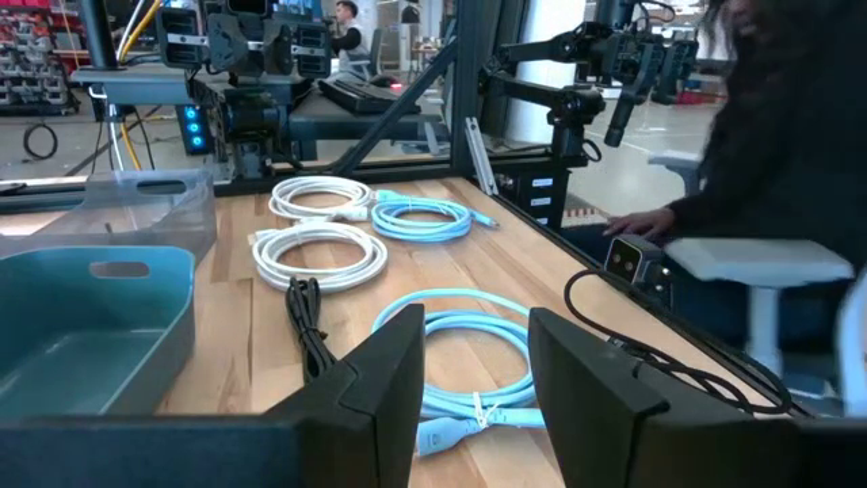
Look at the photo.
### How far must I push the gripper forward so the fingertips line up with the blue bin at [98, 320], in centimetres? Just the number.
21.3

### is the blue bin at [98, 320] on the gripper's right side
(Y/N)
N

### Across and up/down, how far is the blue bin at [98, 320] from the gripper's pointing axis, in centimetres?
28.6 left, 12.0 down

